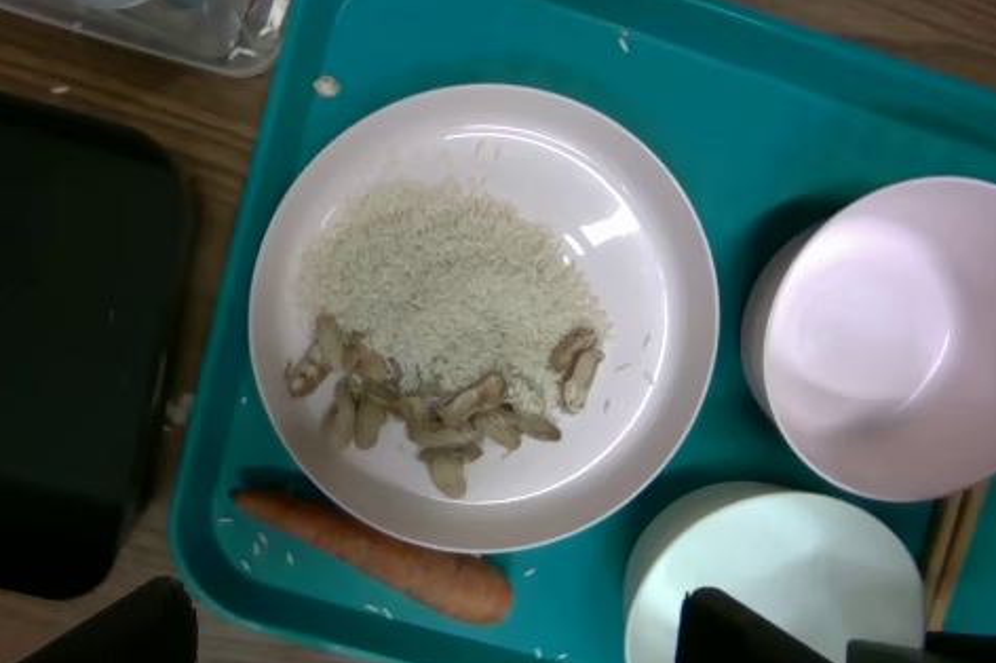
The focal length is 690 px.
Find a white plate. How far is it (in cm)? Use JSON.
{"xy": [513, 140], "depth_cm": 27.2}
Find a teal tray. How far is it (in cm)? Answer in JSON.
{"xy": [786, 119], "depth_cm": 27.8}
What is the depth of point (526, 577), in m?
0.32
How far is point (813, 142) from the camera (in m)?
0.28
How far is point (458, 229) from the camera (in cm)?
27.8
